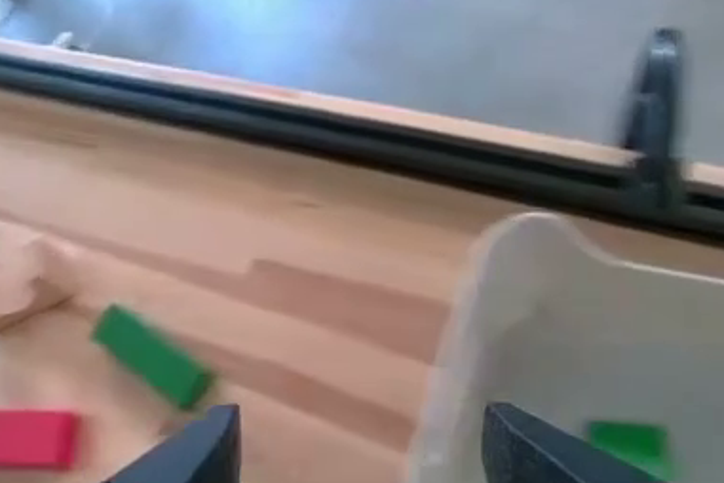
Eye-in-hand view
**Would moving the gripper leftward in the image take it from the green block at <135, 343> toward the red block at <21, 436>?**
yes

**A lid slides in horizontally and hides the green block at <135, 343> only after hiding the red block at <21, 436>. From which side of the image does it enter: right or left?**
left

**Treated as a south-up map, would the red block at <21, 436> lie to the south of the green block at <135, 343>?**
no

